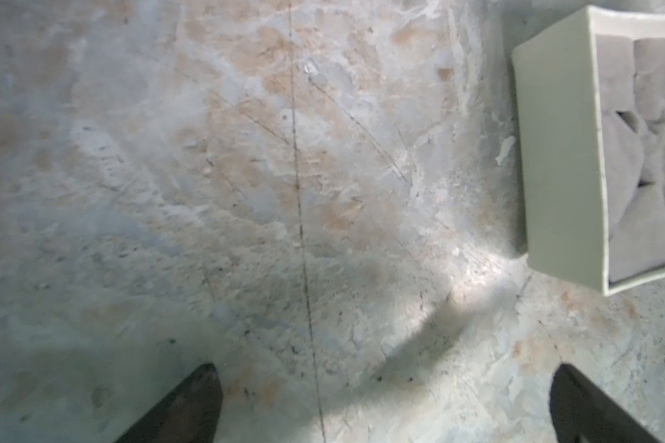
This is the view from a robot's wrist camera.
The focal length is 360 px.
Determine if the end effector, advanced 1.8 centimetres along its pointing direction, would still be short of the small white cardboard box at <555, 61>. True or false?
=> true
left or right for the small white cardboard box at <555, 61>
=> I'd say right.
